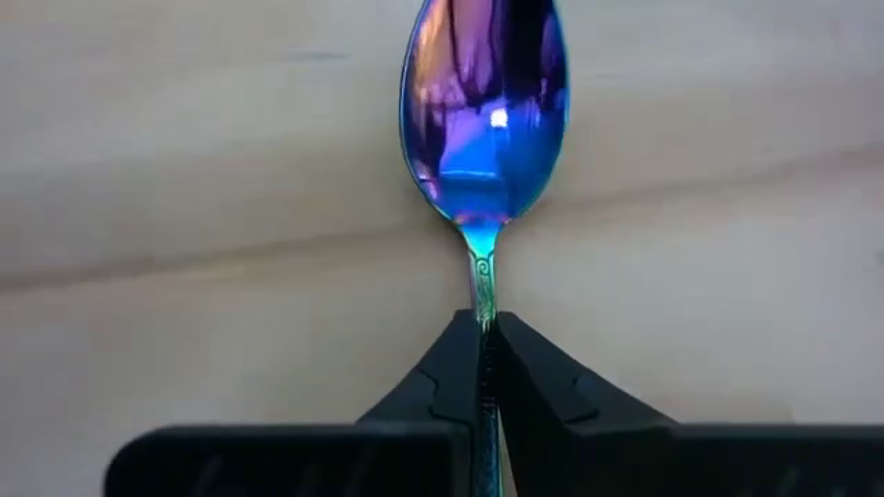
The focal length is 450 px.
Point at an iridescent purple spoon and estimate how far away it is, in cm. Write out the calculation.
Position in the image: (484, 98)
Edge pixels: (409, 167), (553, 167)
Apparent size = 553 - 409 = 144 px
Actual size ≈ 3.5 cm
Distance = focal length * actual size / apparent size = 450 * 3.5 / 144 = 10.9 cm
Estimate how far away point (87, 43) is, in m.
0.128
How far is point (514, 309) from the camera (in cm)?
11.7
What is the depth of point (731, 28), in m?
0.131
